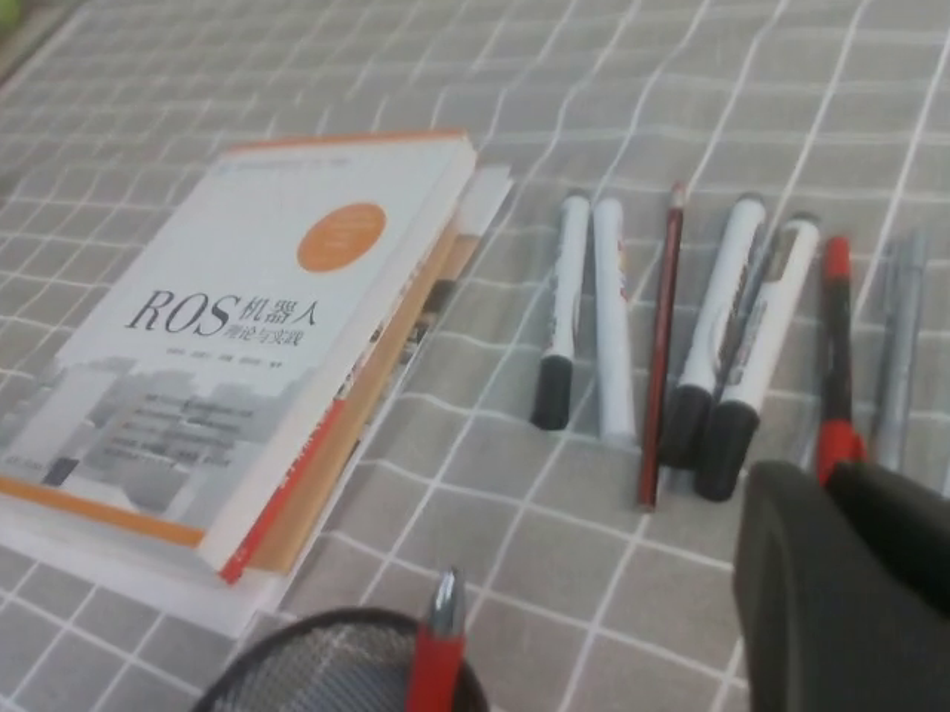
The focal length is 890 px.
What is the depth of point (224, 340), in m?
0.44
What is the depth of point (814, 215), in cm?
39.7
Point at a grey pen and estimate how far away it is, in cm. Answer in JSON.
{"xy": [912, 251], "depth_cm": 37.4}
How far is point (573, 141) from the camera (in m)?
0.51
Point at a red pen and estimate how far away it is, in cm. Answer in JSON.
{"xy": [440, 638], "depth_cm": 20.5}
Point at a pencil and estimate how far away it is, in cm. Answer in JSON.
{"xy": [677, 196], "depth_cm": 44.6}
